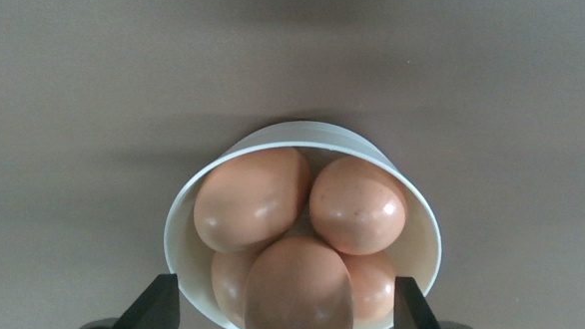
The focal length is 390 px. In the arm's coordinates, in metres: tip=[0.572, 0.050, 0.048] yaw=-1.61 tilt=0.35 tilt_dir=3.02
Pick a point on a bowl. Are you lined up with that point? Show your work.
Bowl: at (424, 235)
Spot straight below the gripper: (290, 287)
Gap right in the image ≈ 0.058 m
Gap up in the image ≈ 0.016 m
Image right, in the arm's axes = (cos(yaw), sin(yaw)) = (cos(-1.61), sin(-1.61)) = (-0.039, -0.999)
Image up, in the arm's axes = (-sin(yaw), cos(yaw)) = (0.999, -0.039)
Move = gap right × image right + gap up × image up = 0.058 × (-0.039, -0.999) + 0.016 × (0.999, -0.039) = (0.014, -0.059) m
Target = tip + move = (0.572, 0.050) + (0.014, -0.059) = (0.586, -0.009) m
Distance to move = √(0.014² + (-0.059)²) = 0.061 m
Lined up (within 0.02 m)? 0.061 ≥ 0.02, so no
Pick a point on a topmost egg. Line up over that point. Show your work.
Topmost egg: at (296, 305)
Spot straight below the gripper: (290, 287)
Gap right in the image ≈ 0.004 m
Gap up in the image ≈ 0.013 m, ignoring height (the point only appears below the landing spot because of the viewpoint)
Image right, in the arm's axes = (cos(yaw), sin(yaw)) = (cos(-1.61), sin(-1.61)) = (-0.039, -0.999)
Image up, in the arm's axes = (-sin(yaw), cos(yaw)) = (0.999, -0.039)
Move = gap right × image right + gap up × image up = 0.004 × (-0.039, -0.999) + 0.013 × (0.999, -0.039) = (0.013, -0.005) m
Target = tip + move = (0.572, 0.050) + (0.013, -0.005) = (0.585, 0.045) m
Distance to move = √(0.013² + (-0.005)²) = 0.014 m
Lined up to begin with (within 0.02 m)? 0.014 < 0.02, so yes
